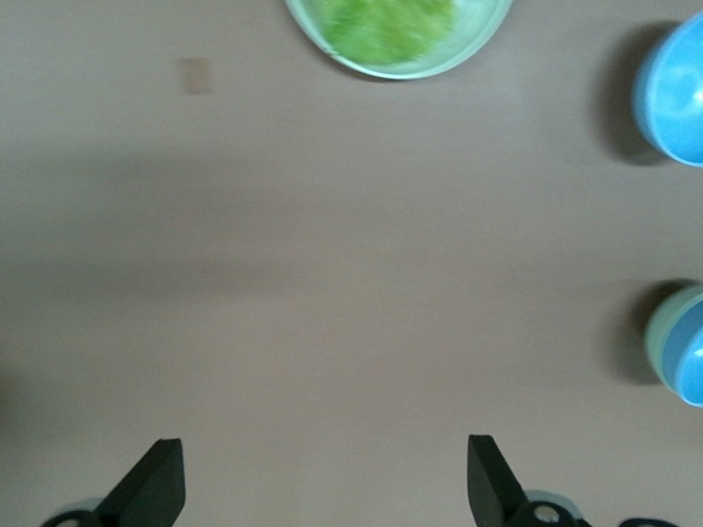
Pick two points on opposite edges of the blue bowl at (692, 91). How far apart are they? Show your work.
True span ≈ 12.5 cm
Edges: (691, 17), (691, 165)
Span in pixels = 165 − 17 = 148 px
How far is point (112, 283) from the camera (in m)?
0.463
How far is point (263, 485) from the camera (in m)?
0.556
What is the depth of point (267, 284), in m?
0.481
